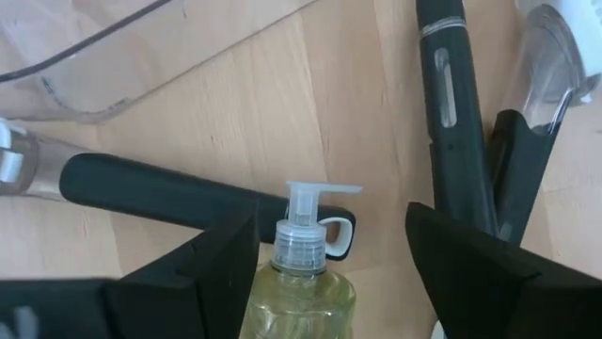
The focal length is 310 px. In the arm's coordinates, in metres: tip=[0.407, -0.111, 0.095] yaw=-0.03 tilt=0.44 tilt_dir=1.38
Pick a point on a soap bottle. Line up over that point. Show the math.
Soap bottle: pixel (301, 268)
Spot straight below the gripper: (316, 212)
Gap right in the image ≈ -0.007 m
Gap up in the image ≈ -0.025 m
Image right, in the arm's axes = (cos(yaw), sin(yaw)) = (cos(-0.03), sin(-0.03)) = (1.000, -0.030)
Image up, in the arm's axes = (-sin(yaw), cos(yaw)) = (0.030, 1.000)
Move = gap right · image right + gap up · image up = -0.007 · (1.000, -0.030) + (-0.025) · (0.030, 1.000) = (-0.008, -0.025) m
New position = tip + move = (0.407, -0.111) + (-0.008, -0.025) = (0.399, -0.136) m
Length of the move = √((-0.008)² + (-0.025)²) = 0.026 m
Lined up before the move (within 0.02 m)? 0.026 ≥ 0.02, so no
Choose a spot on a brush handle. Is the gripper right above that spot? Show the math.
Brush handle: pixel (188, 192)
Spot straight below the gripper: (316, 212)
Gap right in the image ≈ -0.067 m
Gap up in the image ≈ 0.009 m
Image right, in the arm's axes = (cos(yaw), sin(yaw)) = (cos(-0.03), sin(-0.03)) = (1.000, -0.030)
Image up, in the arm's axes = (-sin(yaw), cos(yaw)) = (0.030, 1.000)
Move = gap right · image right + gap up · image up = -0.067 · (1.000, -0.030) + 0.009 · (0.030, 1.000) = (-0.067, 0.011) m
New position = tip + move = (0.407, -0.111) + (-0.067, 0.011) = (0.340, -0.100) m
Length of the move = √((-0.067)² + 0.011²) = 0.068 m
Lined up (within 0.02 m)? 0.068 ≥ 0.02, so no
